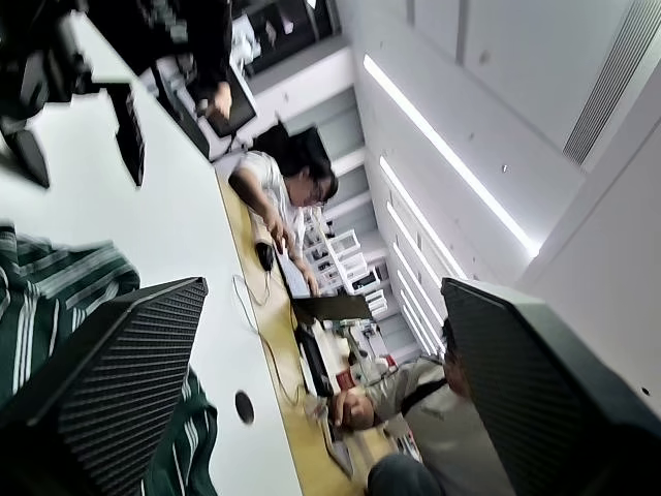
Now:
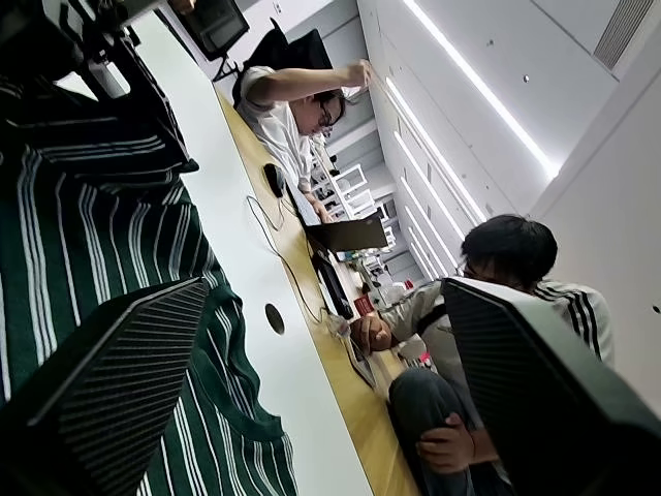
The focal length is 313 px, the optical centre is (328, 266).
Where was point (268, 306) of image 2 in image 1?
[238, 395]
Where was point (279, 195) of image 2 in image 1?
[267, 269]
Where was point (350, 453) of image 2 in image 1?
out of view
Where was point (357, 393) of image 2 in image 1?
[330, 484]
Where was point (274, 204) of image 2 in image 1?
[261, 278]
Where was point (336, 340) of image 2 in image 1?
[311, 422]
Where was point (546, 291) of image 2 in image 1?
hidden
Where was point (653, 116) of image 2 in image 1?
[623, 205]
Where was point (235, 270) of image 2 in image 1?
[211, 356]
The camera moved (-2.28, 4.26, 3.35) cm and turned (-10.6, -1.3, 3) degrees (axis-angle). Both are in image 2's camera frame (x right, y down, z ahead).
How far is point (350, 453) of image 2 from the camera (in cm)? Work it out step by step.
Match in image 1: out of view, so can't triangulate
Depth ≈ 44.4 cm
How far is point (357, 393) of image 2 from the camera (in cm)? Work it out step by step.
Match in image 1: (330, 484)
Lens distortion: small
Corrected for the turn = (330, 484) rotated by (10.6, 1.3, -3) degrees = (345, 407)
Shift in y = 407 − 393 = 14 px
Pixels from centre = 407 − 266 = 141 px
Depth = (focal length × move down − pixels from centre × move ahead) ÷ shift = (313 × 4.26 − 141 × 3.35) ÷ 14 = (1333.38 − 472.35) ÷ 14 = 861.03 ÷ 14 = 61.5 cm
